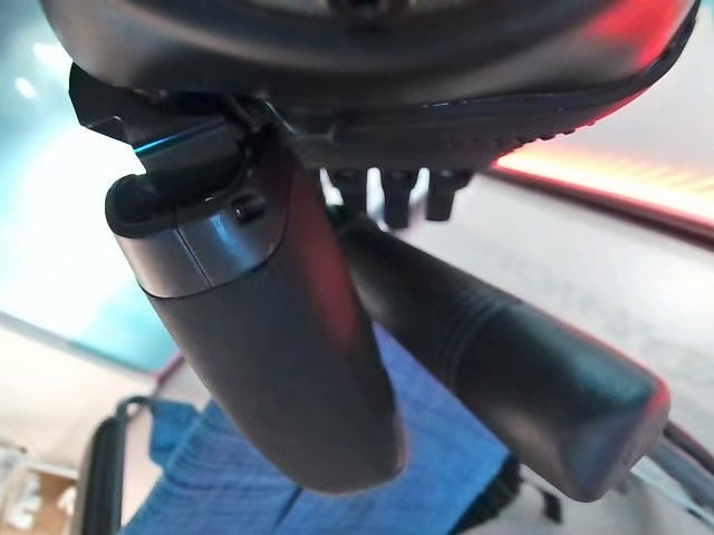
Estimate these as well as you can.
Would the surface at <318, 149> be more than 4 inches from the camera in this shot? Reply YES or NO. NO
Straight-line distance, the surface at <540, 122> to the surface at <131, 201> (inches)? 2.8 inches
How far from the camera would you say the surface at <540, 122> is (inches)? 2.3 inches
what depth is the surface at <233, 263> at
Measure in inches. 2.1 inches
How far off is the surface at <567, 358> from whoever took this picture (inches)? 2.9 inches
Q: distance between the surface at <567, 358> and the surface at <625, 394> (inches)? 0.5 inches
